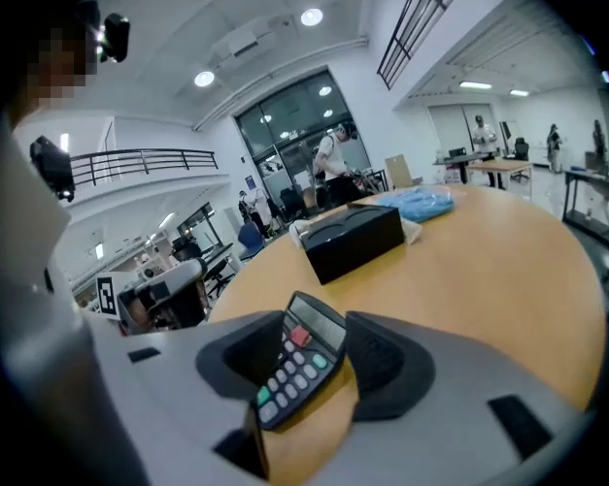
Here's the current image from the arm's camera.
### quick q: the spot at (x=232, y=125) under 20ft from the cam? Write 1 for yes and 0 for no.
1

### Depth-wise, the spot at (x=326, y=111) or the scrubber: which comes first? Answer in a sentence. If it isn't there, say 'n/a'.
n/a

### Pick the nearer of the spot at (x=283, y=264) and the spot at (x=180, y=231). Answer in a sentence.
Of the two, the spot at (x=283, y=264) and the spot at (x=180, y=231), the one nearest the camera is the spot at (x=283, y=264).

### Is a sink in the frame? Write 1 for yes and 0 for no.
0

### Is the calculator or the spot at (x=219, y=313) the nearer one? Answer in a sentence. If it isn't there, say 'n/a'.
Of the spot at (x=219, y=313) and the calculator, the one nearer the lens is the calculator.

